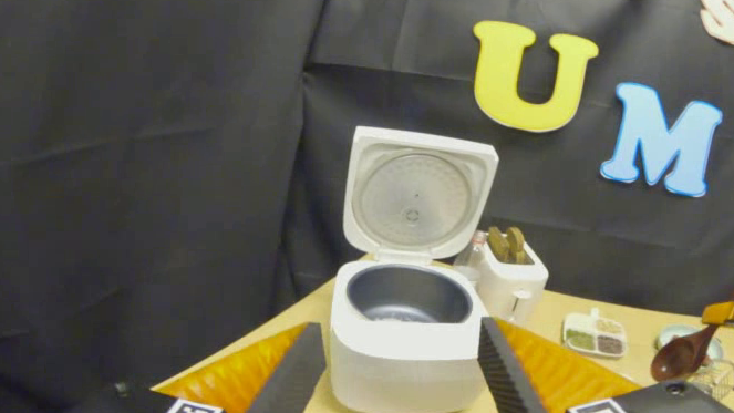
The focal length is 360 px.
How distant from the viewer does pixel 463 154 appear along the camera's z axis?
1.894ft

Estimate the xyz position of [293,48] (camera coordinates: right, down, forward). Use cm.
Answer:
(-24.9, -57.0, 101.5)

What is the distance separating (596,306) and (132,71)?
1339mm

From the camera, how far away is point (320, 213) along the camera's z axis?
4.015 ft

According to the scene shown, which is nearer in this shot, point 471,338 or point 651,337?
point 471,338

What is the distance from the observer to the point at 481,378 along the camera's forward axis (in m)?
0.413

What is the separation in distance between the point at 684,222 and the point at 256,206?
133.2cm

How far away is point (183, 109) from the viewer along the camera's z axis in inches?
29.59

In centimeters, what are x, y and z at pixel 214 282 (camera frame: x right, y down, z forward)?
(-46.4, 26.8, 97.7)

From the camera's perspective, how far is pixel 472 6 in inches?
34.37

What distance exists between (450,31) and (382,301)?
0.875 m

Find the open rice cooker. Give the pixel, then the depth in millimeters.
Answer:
(401, 336), 414 millimeters

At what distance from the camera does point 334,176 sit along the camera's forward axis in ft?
3.831

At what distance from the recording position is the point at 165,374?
32.37 inches

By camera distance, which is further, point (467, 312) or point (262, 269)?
point (262, 269)

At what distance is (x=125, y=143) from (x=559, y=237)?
1164mm

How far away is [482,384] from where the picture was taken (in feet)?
1.402

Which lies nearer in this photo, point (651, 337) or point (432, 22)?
point (651, 337)
